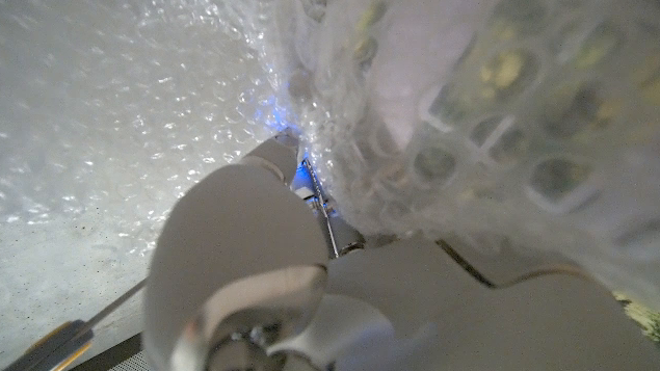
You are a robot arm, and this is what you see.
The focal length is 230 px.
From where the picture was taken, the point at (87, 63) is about 48.2 centimetres away.
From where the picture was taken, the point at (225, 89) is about 69.3 centimetres away.
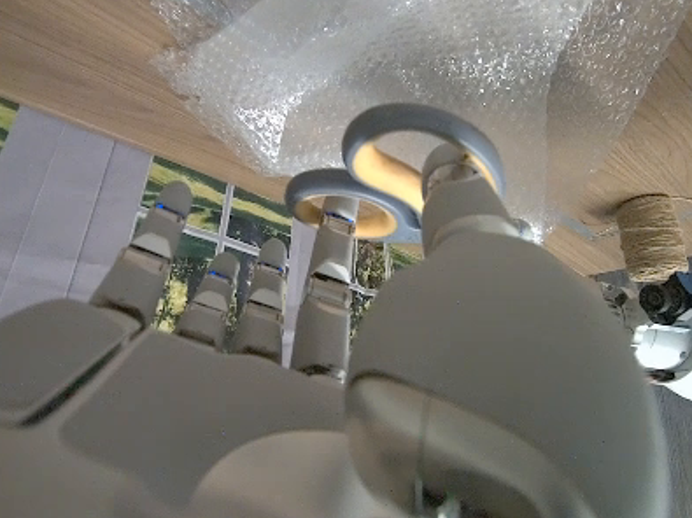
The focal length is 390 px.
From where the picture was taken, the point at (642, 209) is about 61.9 centimetres away.
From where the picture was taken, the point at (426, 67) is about 34.5 centimetres away.
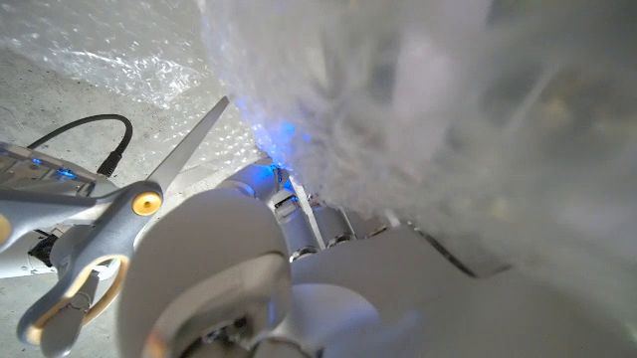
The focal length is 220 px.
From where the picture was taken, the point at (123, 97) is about 56.4 centimetres away.
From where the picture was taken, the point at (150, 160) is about 65.9 centimetres away.
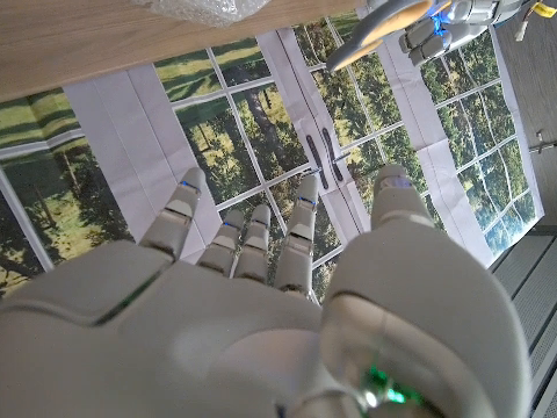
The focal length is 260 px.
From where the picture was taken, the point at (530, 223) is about 91.5 centimetres away.
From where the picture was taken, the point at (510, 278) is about 159.8 centimetres away.
